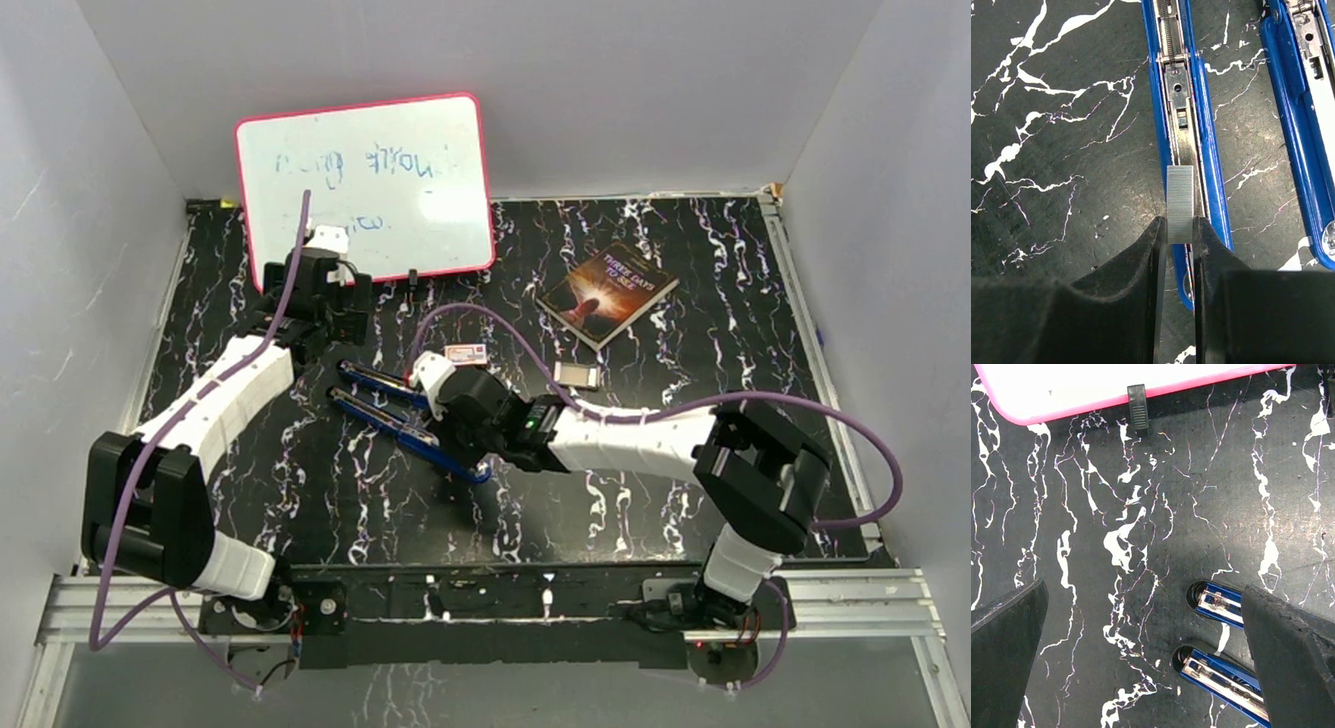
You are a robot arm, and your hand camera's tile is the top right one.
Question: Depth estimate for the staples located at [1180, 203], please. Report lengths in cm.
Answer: 14.5cm

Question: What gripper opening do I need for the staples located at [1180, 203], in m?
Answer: 0.012m

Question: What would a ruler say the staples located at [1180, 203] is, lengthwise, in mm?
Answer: 35mm

